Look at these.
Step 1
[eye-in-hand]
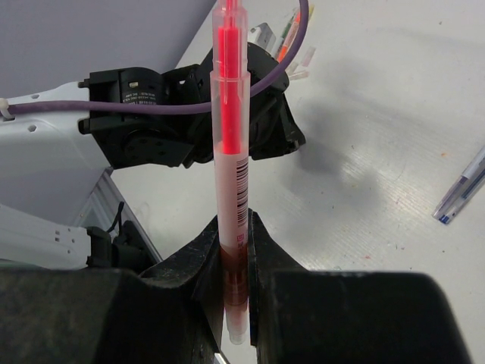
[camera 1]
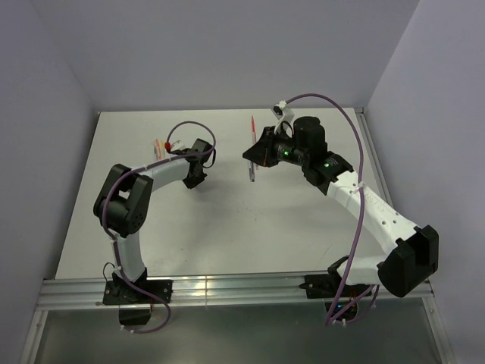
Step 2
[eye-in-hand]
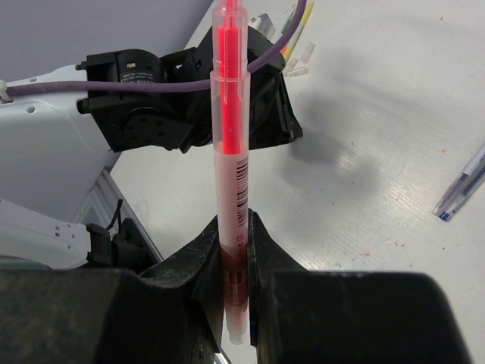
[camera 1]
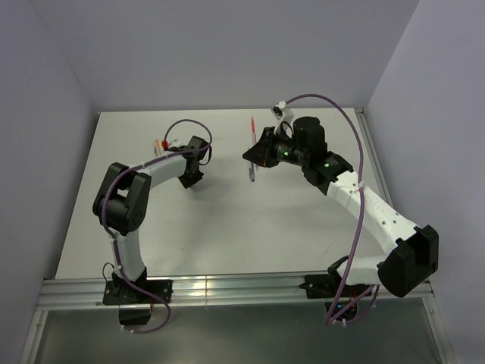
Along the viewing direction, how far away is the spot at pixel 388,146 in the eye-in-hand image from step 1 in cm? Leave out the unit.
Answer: 38.6
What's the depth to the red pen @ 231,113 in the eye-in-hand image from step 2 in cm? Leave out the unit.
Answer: 8.0
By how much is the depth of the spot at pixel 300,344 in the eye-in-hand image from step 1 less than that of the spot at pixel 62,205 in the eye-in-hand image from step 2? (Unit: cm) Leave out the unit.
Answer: 72.7
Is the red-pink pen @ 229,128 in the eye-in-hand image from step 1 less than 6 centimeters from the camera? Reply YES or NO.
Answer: NO
